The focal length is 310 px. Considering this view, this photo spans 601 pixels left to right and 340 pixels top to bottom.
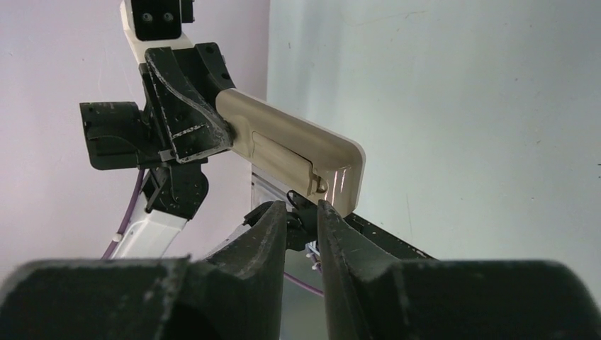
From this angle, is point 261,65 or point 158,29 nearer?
point 158,29

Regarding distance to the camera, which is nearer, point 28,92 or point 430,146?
point 430,146

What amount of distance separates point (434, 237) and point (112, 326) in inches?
17.02

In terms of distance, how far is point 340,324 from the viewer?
62 mm

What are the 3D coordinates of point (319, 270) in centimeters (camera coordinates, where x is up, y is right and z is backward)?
(-20.6, 3.4, -63.3)

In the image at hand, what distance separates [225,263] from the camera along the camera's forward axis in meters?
0.073

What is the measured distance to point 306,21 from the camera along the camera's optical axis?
1.859ft

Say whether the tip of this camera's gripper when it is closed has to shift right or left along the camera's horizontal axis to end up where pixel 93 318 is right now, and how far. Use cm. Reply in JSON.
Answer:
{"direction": "left", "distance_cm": 2.1}

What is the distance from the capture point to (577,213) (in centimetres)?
28.2

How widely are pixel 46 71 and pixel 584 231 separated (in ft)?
2.578

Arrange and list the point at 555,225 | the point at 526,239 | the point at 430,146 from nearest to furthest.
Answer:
the point at 555,225 → the point at 526,239 → the point at 430,146

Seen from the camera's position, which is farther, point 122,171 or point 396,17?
point 122,171

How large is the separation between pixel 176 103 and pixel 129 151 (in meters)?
0.113

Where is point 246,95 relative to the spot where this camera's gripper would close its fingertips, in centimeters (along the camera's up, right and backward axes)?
(7.2, -4.0, -7.0)

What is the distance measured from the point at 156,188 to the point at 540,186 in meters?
0.416

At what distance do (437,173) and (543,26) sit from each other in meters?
0.185

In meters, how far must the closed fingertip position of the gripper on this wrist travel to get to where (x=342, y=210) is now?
0.037

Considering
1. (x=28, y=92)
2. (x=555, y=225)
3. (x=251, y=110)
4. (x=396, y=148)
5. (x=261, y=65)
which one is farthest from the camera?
(x=261, y=65)

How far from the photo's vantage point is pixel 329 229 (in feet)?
0.339

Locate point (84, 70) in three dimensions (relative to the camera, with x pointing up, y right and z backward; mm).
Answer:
(186, -403, -556)

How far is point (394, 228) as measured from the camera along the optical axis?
0.462 meters

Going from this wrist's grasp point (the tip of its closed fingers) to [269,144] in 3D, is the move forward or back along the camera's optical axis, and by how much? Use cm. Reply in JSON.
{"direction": "forward", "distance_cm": 5.0}

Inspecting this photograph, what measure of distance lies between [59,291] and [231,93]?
20.6 centimetres

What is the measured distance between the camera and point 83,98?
568mm

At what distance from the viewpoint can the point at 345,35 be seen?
49.1 centimetres

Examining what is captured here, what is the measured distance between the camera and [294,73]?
2.030 feet

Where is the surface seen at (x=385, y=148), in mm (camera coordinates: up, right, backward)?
(34, 123, -456)
